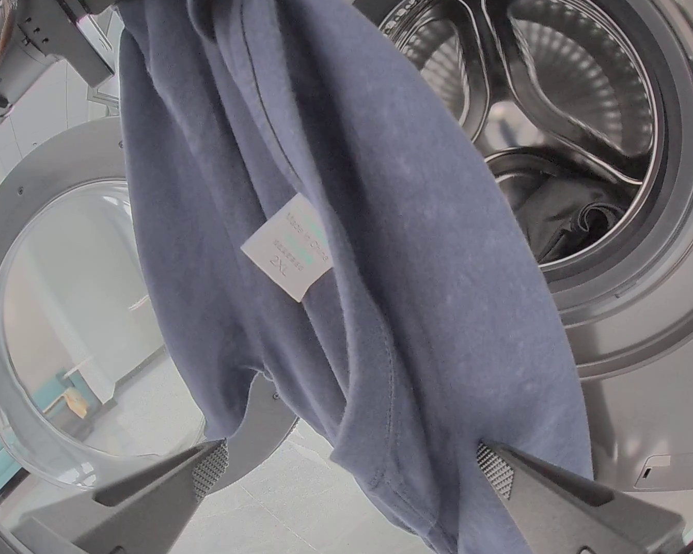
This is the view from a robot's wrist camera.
Query: Which is closer to where the photo was taken from, the surface at (540,128) or the surface at (538,206)?
Result: the surface at (538,206)
Query: Between the surface at (495,108) and the surface at (583,236), which is further from where the shot was taken?
Result: the surface at (495,108)
Query: How far back from the lens is the surface at (474,73)? [inches] A rough figure will do.
Result: about 14 in
